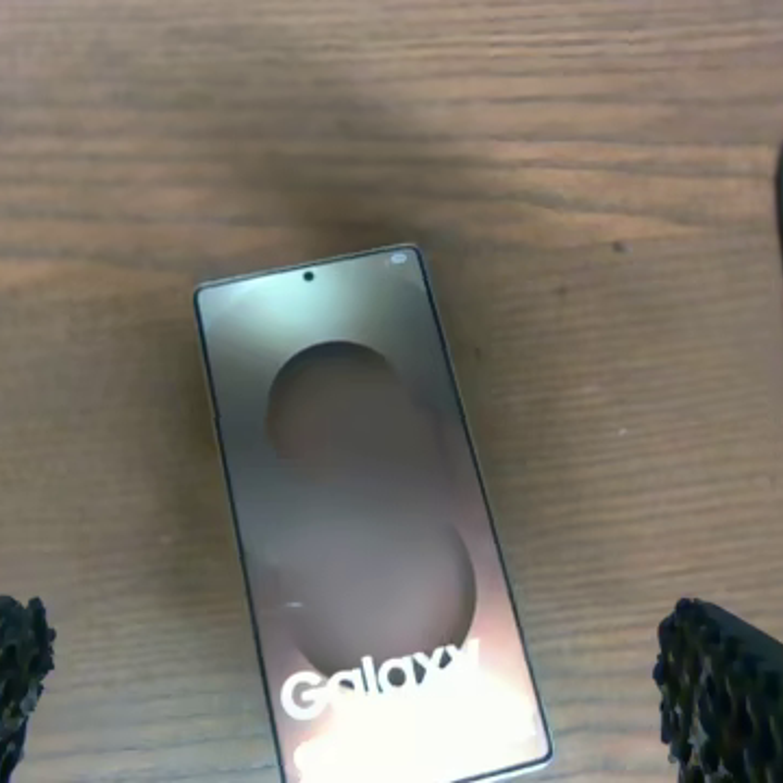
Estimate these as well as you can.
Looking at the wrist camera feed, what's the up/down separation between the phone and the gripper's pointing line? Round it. 9 centimeters down
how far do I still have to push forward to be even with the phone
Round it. 7 centimeters
